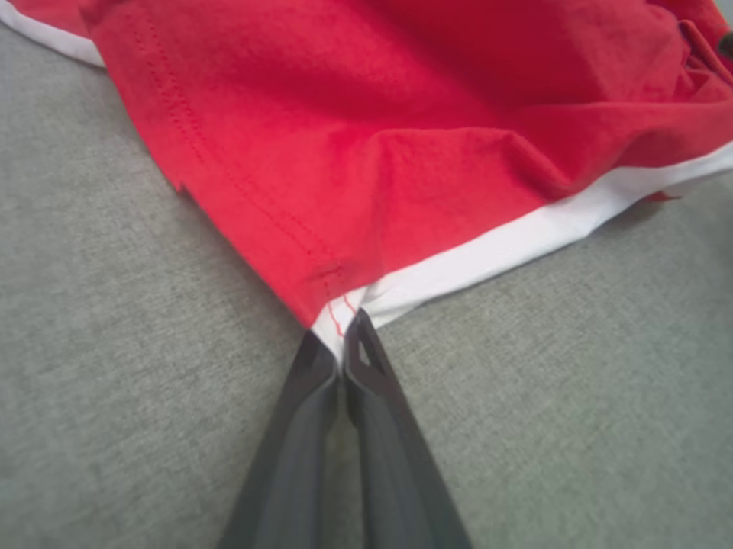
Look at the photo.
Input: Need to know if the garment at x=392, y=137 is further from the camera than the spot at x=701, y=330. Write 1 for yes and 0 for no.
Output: 0
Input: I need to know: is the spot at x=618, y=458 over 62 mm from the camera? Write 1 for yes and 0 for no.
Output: 1
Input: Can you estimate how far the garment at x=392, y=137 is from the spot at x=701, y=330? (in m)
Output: 0.158 m
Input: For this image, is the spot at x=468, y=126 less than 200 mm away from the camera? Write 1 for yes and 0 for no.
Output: 1
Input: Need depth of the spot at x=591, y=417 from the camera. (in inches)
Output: 4.8 in
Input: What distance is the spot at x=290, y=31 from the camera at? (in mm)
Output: 128 mm
